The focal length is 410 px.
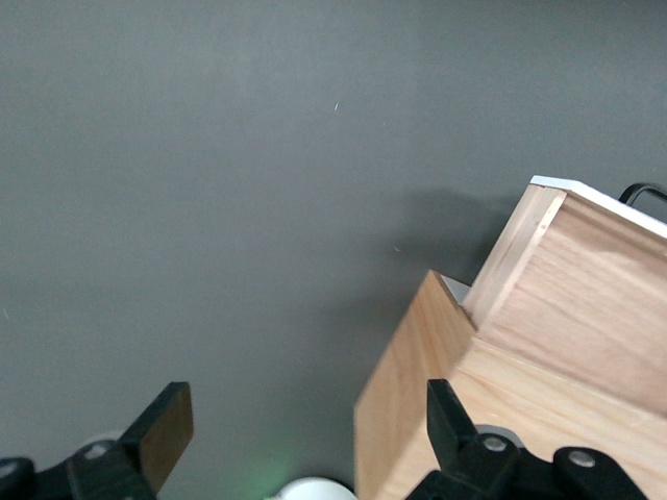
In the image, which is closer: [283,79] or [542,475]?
[542,475]

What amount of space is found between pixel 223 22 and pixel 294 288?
354mm

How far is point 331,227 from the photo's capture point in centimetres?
55.9

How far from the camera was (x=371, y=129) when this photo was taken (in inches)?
20.44

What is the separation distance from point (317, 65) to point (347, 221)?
20.2 centimetres

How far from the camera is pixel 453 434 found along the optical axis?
4.56 inches

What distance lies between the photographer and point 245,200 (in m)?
0.552

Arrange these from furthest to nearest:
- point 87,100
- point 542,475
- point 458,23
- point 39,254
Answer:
1. point 39,254
2. point 87,100
3. point 458,23
4. point 542,475

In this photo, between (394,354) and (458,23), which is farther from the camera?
(394,354)

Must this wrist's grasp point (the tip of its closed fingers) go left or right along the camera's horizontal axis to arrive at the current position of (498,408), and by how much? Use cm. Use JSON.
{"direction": "right", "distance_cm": 16.6}

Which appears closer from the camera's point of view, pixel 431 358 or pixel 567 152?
pixel 431 358

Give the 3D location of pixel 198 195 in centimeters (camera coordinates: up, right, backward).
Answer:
(8.1, -18.9, -55.2)

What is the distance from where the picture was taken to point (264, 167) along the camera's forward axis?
1.763 feet

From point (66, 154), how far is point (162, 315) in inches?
10.12

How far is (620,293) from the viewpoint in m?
0.440

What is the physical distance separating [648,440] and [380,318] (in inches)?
12.87

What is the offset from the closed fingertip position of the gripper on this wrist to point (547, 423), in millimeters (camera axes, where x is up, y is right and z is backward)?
(-102, 215, -225)

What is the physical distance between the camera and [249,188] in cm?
54.7

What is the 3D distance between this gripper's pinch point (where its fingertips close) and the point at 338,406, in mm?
514

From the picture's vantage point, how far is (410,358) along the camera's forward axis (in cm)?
50.5

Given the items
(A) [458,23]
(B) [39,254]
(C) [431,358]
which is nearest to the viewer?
(C) [431,358]

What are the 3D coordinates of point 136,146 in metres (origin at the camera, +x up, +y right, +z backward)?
(0.144, -0.268, -0.535)

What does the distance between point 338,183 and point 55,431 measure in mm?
636

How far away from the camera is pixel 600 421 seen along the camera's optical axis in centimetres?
38.6

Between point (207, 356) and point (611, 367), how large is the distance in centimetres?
54.4

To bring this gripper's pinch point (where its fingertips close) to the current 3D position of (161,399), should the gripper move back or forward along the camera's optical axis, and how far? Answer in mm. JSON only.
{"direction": "back", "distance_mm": 29}

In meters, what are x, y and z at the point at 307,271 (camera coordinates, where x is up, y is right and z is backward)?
(-0.024, -0.041, -0.579)
